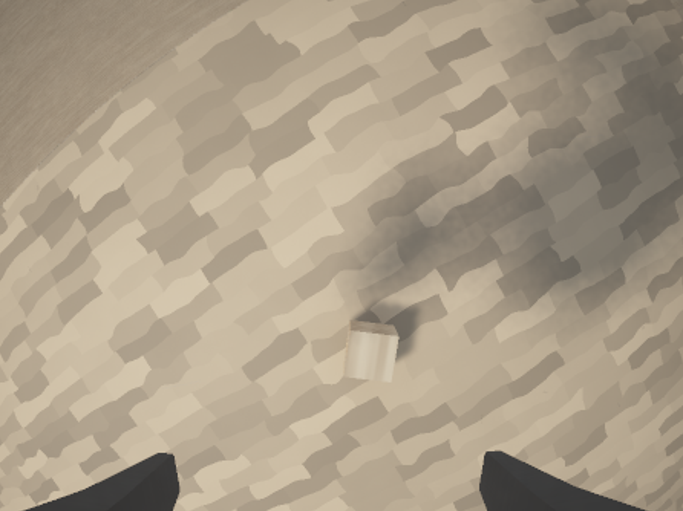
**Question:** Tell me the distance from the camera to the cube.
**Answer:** Approx. 17.1 cm.

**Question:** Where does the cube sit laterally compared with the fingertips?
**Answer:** Right by 1.7 cm.

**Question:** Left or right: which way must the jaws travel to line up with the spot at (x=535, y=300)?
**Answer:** Right.

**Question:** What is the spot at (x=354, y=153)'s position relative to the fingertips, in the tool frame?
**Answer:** Right by 1.1 cm, up by 9.5 cm, forward by 9.1 cm.

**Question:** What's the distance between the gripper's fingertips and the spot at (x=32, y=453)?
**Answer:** Approx. 21.9 cm.

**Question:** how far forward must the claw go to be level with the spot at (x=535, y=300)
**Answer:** Approx. 8.7 cm.

